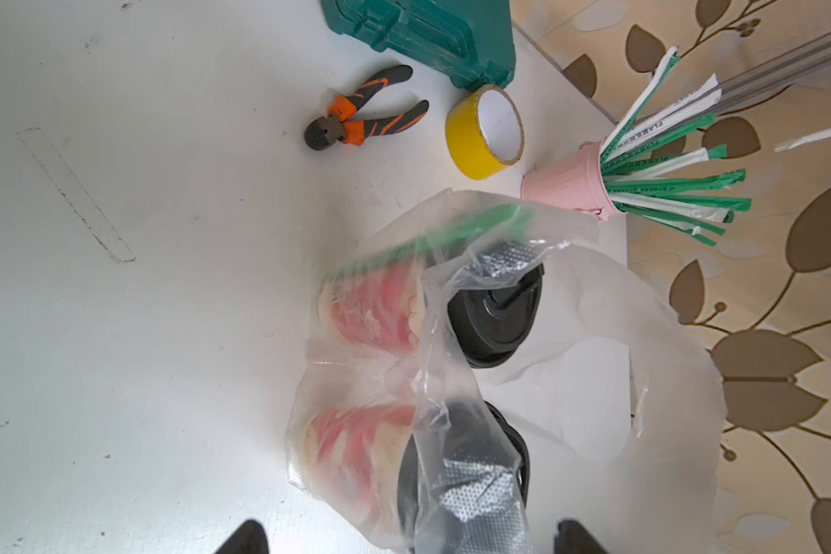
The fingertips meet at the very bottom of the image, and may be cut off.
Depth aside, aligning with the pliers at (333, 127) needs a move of 7.2 centimeters to the left and 6.7 centimeters up.
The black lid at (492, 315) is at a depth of 23.3 centimeters.
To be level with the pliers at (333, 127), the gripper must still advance 33.8 centimeters.
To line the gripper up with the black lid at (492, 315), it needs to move 4.7 centimeters to the right.
